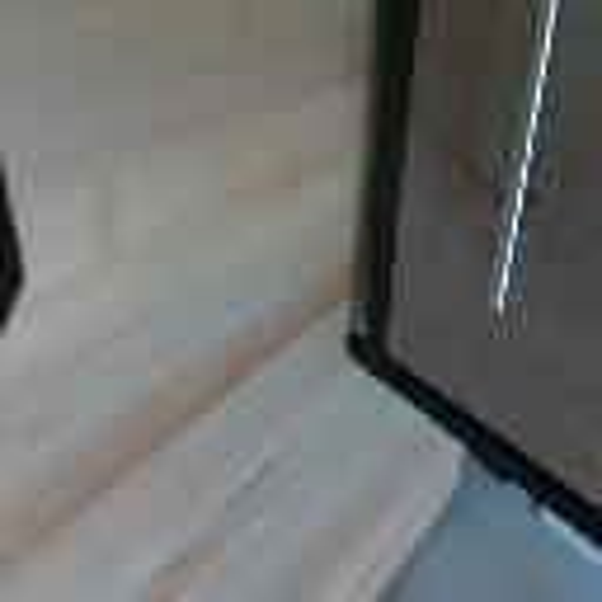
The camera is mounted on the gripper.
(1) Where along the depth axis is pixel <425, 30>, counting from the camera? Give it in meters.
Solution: 0.424
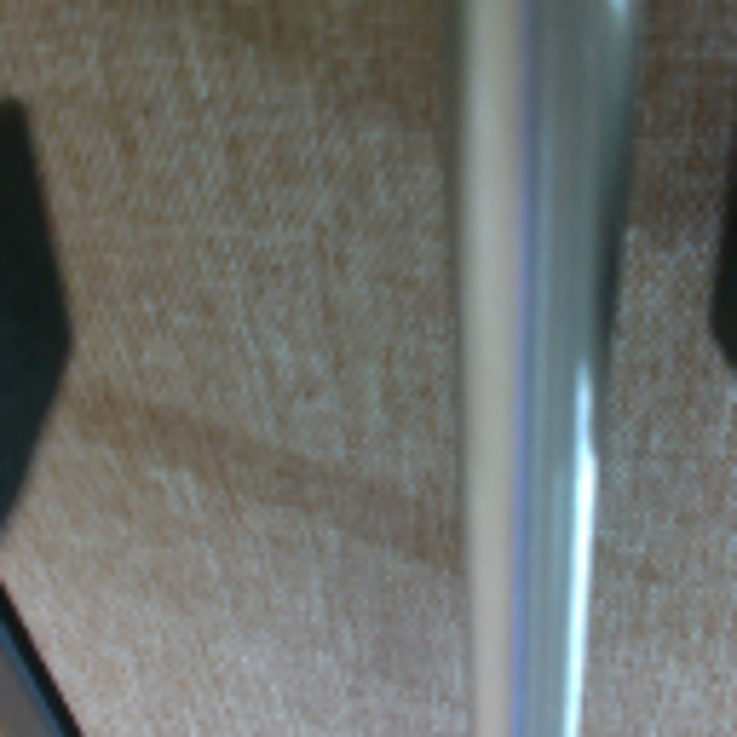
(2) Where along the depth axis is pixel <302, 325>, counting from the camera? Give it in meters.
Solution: 0.096
